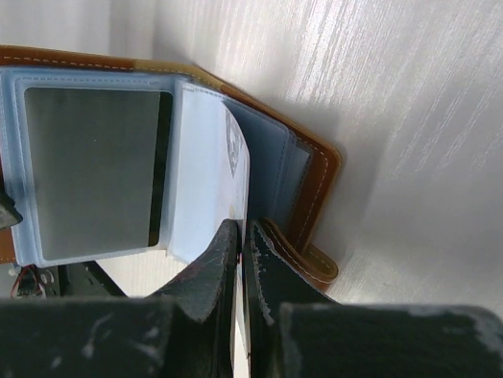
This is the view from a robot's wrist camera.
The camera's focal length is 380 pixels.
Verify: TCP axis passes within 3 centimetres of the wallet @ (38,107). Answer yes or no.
no
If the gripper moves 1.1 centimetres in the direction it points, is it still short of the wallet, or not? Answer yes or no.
yes
